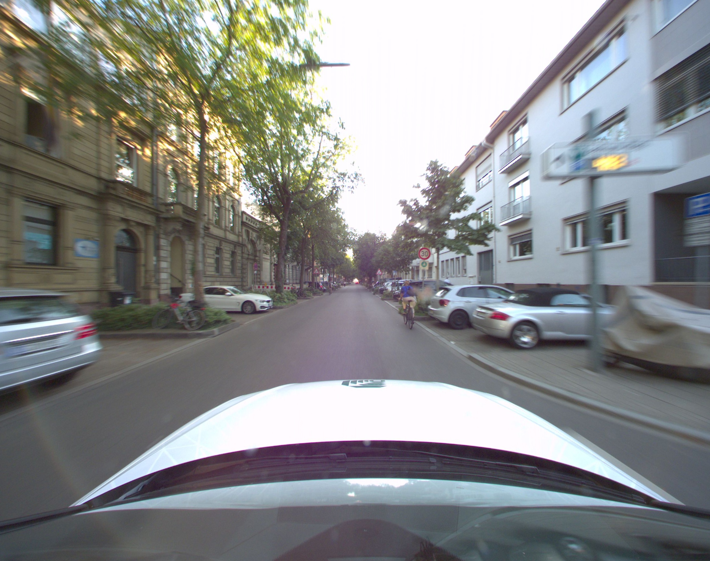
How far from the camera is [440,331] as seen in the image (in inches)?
332

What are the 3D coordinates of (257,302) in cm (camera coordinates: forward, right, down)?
(1304, -502, 113)

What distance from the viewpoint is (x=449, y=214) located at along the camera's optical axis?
11.1 meters

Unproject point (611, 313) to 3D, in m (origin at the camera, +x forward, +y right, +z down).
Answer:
(4.44, 4.20, 0.57)

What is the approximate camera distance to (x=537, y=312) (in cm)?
606

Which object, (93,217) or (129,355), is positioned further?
(93,217)

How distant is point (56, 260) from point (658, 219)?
20845 mm

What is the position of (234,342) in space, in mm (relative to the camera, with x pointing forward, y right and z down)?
(7021, -3308, 1653)

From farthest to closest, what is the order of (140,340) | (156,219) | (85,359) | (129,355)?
(156,219)
(140,340)
(129,355)
(85,359)

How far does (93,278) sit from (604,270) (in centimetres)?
1995

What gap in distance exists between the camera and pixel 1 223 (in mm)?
8109

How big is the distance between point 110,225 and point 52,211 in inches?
65.3

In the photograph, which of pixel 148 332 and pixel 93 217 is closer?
pixel 148 332

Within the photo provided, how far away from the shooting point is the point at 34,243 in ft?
31.2

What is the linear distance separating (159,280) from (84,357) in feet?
40.7

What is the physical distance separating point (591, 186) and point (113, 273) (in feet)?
52.8

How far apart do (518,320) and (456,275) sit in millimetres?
18684

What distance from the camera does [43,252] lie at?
32.1 ft

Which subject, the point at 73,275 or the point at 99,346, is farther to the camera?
the point at 73,275

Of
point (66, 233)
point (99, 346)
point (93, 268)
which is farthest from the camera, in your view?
point (93, 268)

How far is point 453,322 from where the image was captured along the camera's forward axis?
28.2ft

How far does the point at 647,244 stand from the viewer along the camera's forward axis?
8.27 metres

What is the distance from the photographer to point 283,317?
11.9 m
